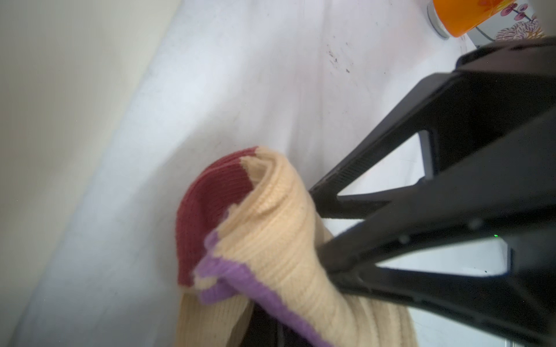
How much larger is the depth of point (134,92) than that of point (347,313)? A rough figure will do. 2 cm
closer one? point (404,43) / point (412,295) point (412,295)
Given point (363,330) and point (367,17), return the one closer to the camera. point (363,330)
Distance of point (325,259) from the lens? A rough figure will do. 7 cm
